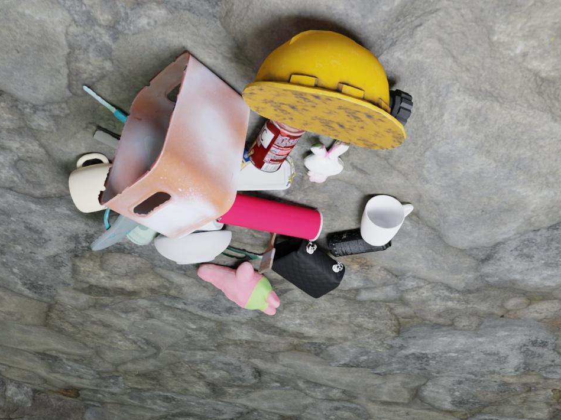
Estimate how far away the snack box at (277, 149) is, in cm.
98.3
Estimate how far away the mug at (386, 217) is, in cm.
114.0
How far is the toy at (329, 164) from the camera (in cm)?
104.0
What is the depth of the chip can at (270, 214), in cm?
114.5
